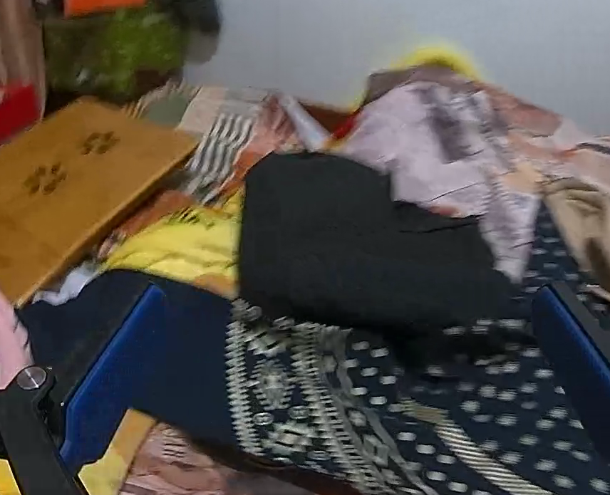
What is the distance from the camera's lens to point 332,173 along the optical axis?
51.5cm

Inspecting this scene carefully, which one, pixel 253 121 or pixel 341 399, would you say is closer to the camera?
pixel 341 399

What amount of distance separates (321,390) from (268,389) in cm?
4.4

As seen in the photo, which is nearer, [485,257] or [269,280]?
[269,280]

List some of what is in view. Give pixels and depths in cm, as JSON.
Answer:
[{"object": "folded black garment", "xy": [356, 244], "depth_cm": 43.6}, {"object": "wooden lap table", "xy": [43, 187], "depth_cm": 61.7}]

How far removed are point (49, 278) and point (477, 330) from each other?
50.6cm

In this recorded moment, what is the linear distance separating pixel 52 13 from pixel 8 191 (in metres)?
1.02

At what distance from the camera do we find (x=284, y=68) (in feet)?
5.21

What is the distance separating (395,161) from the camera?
614mm

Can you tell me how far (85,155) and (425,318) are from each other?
62.6 centimetres

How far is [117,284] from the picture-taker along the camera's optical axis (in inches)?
16.25

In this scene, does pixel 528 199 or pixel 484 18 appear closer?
pixel 528 199

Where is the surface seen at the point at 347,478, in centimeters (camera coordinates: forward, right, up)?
(29.0, 2.6, -17.2)

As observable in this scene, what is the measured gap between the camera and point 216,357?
1.228 ft

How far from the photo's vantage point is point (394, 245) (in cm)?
45.8

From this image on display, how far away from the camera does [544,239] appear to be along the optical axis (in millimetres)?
456

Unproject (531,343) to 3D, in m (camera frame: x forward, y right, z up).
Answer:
(0.361, 0.204, -0.098)

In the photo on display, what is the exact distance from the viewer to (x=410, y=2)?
129.5cm
